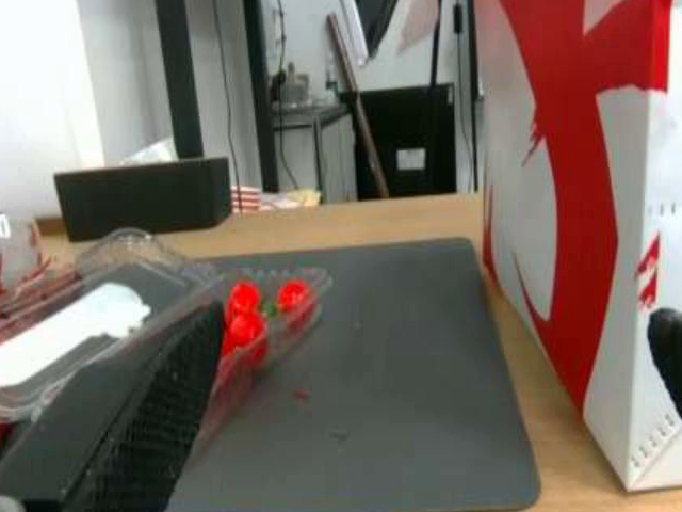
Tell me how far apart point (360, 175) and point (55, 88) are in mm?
2091

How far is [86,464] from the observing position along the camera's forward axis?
7.5 cm

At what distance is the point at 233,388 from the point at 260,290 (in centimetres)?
14.1

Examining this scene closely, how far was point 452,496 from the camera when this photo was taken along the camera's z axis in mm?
239

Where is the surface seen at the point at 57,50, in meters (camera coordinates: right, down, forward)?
(-0.447, -0.243, 0.875)

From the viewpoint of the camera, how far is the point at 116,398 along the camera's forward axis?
0.087 metres

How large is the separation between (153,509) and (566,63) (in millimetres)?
259

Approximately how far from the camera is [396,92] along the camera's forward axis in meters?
2.777

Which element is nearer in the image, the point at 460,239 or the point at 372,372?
the point at 372,372

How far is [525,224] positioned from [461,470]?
0.487ft

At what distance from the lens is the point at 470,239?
0.601 metres

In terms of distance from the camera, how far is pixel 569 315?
0.950ft

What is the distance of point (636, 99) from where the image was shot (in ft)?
0.713

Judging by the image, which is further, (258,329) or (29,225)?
(29,225)

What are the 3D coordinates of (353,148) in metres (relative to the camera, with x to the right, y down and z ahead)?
(0.077, -0.435, 2.860)

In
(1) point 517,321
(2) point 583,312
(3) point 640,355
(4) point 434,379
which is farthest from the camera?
(1) point 517,321

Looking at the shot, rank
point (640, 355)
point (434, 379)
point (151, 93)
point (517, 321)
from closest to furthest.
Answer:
point (640, 355), point (434, 379), point (517, 321), point (151, 93)

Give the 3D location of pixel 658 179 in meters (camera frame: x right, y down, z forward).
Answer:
(0.140, -0.025, 0.215)

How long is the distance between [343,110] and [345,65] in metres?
0.256

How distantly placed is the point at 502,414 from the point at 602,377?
60mm

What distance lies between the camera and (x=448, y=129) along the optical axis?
107.29 inches

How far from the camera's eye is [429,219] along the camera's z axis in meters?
0.706

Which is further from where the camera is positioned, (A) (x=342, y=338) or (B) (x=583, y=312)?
(A) (x=342, y=338)
